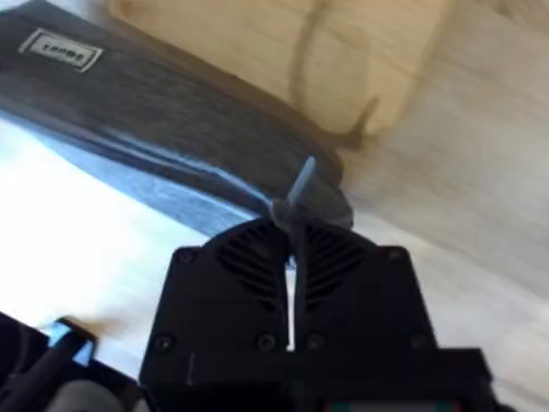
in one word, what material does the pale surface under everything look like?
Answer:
wood
Let me know the depth of the spot at pixel x=145, y=115. I need it in cm. Digits only.
Answer:
21.7
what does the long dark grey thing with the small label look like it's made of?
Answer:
fabric, by the look of it
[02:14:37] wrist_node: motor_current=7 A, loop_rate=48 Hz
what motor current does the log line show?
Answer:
7 A
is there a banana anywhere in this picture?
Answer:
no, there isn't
How far are the spot at pixel x=544, y=261 and the spot at pixel x=145, y=115 from each other in cm? Digits only.
Answer:
25.6
Please estimate how far the spot at pixel x=415, y=207 lies from the spot at pixel x=548, y=291. I need it in cm. Digits only.
Answer:
10.4
